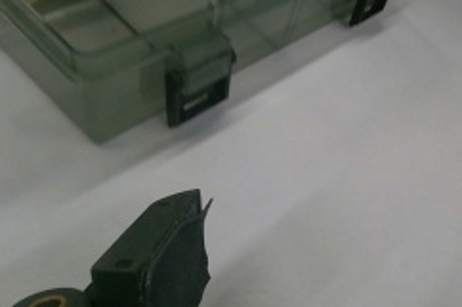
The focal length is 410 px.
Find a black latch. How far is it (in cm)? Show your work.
Location: (201, 60)
Opposite edges: (166, 89), (234, 55)
Apparent span = √((234 - 166)² + (89 - 55)²) = 76 px
Real span ≈ 2.7 cm
Distance = focal length × real span / apparent span = 410 × 2.7 / 76 = 14.6 cm
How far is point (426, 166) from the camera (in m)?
0.184
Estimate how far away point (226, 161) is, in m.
0.155
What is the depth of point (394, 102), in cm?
19.8
